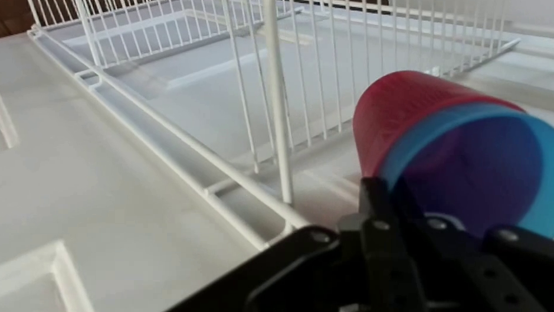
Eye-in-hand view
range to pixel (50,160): 371mm
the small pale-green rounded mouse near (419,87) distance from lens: can't see any small pale-green rounded mouse
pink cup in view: YES
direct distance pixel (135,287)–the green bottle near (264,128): can't see any green bottle
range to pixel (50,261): 258mm
